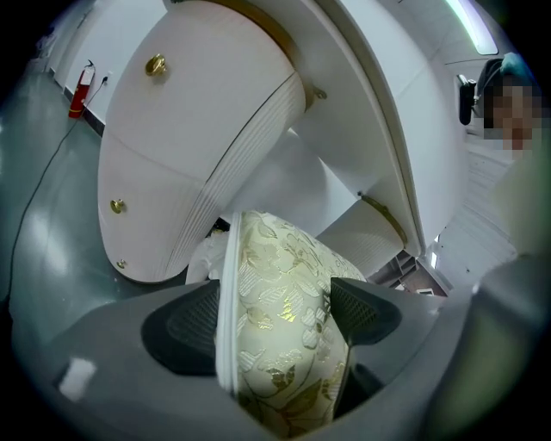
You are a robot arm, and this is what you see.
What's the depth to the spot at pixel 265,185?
Looks like 70.2 cm.
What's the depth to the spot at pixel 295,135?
Looks like 59.7 cm.
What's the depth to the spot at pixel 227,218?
Looks like 71.6 cm.
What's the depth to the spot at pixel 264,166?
Looks like 65.2 cm.
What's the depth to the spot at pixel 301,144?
Looks like 61.6 cm.
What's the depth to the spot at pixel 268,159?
Looks like 63.7 cm.
